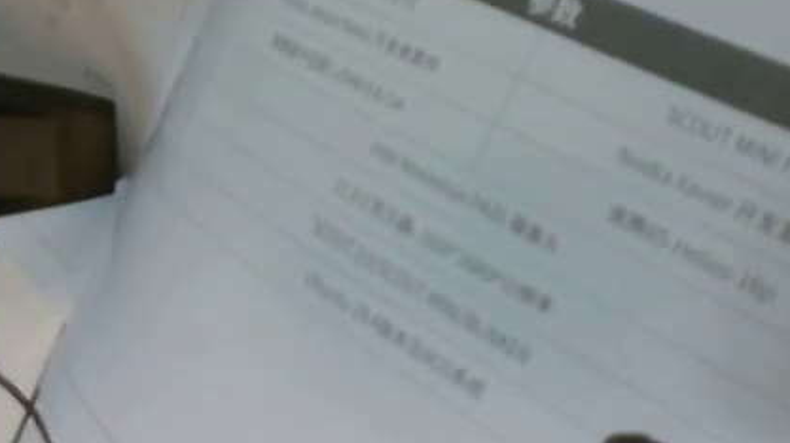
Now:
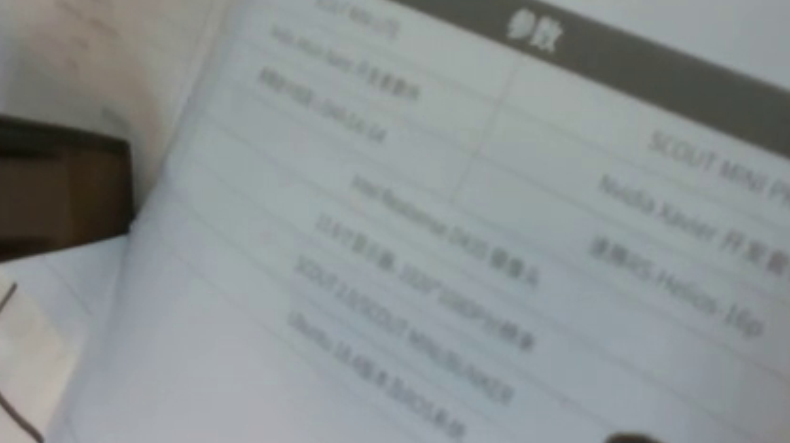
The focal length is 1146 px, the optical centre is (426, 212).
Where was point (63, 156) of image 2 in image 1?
[55, 115]
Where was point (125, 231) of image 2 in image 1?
[111, 191]
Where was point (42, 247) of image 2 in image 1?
[34, 205]
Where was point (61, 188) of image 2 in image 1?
[53, 147]
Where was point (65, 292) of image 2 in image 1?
[48, 251]
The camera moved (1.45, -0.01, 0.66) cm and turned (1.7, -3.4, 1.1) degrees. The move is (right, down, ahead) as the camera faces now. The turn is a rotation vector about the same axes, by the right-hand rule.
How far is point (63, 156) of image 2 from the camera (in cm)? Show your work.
Same point in image 1: (55, 115)
Lens distortion: small
With the camera's turn undone = (55, 115) rotated by (-1.7, 3.4, -1.1) degrees = (128, 157)
Shift in x = 128 - 63 = 65 px
Pixels from centre = 128 - 426 = -298 px
Depth = (focal length × move right - pixels from centre × move ahead) / shift = (1146 × 1.45 - (-298) × 0.66) / 65 = (1661.7 - (-196.68)) / 65 = 1858.38 / 65 = 28.6 cm
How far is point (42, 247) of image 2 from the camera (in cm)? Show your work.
Same point in image 1: (34, 205)
Lens distortion: small
With the camera's turn undone = (34, 205) rotated by (-1.7, 3.4, -1.1) degrees = (109, 246)
Shift in x = 109 - 42 = 67 px
Pixels from centre = 109 - 426 = -317 px
Depth = (focal length × move right - pixels from centre × move ahead) / shift = (1146 × 1.45 - (-317) × 0.66) / 67 = (1661.7 - (-209.22)) / 67 = 1870.92 / 67 = 27.9 cm
